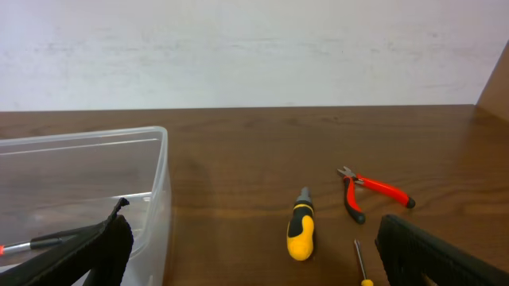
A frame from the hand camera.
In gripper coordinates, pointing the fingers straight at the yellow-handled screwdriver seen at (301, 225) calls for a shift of 5.1 cm to the right and 12.2 cm down.
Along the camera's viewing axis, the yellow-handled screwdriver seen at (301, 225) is 27.3 cm out.
